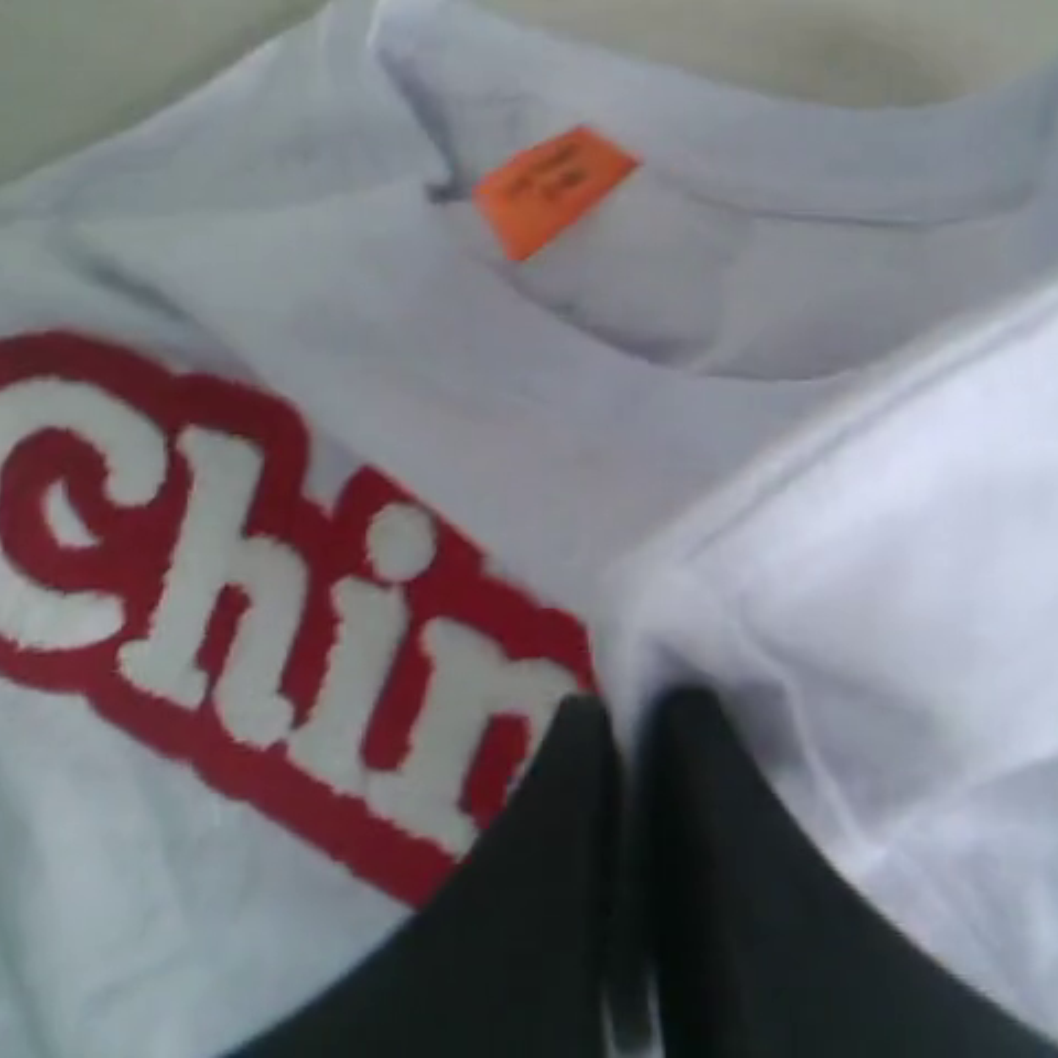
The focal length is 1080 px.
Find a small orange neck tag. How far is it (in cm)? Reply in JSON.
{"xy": [552, 181], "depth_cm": 23.0}
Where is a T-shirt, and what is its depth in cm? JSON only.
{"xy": [607, 474], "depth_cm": 21.1}
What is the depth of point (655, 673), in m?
0.121
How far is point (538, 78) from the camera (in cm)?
24.5
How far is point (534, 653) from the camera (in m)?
0.218
